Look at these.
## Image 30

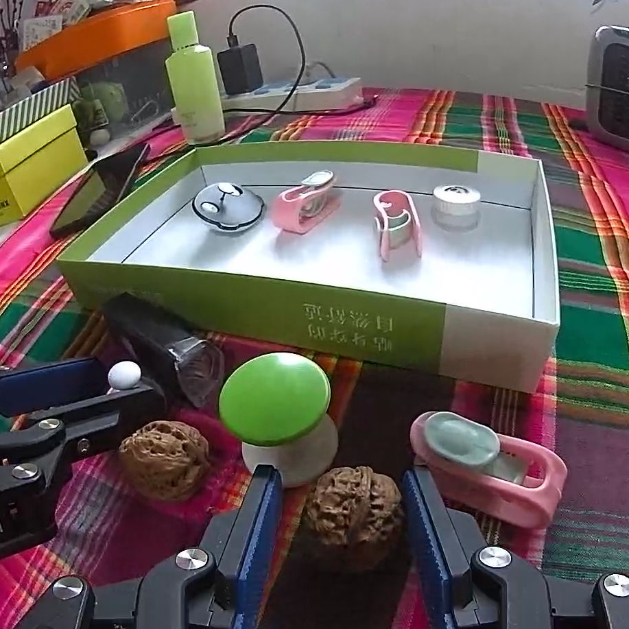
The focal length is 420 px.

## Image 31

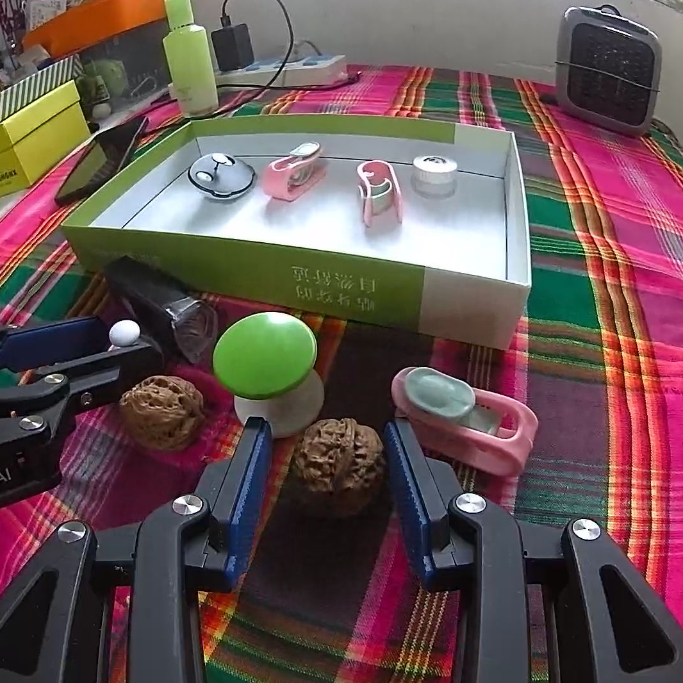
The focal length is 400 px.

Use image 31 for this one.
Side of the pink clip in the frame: right.
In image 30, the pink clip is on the right.
